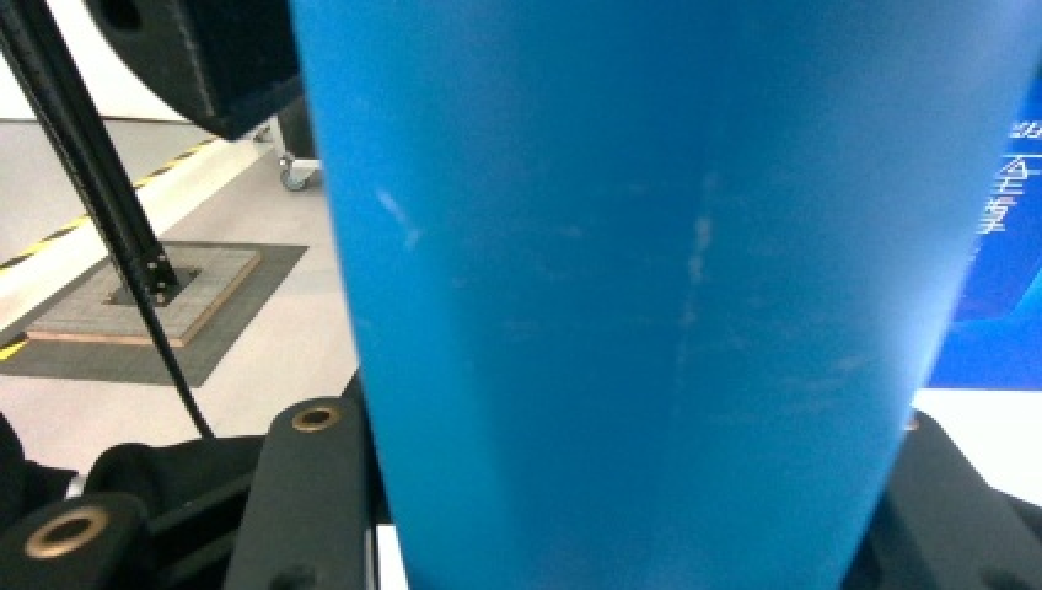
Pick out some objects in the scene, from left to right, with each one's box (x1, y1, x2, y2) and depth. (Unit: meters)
- black floor mat: [0, 241, 307, 386], 1.276 m
- caster wheel: [280, 170, 310, 192], 2.009 m
- blue box: [929, 79, 1042, 391], 0.242 m

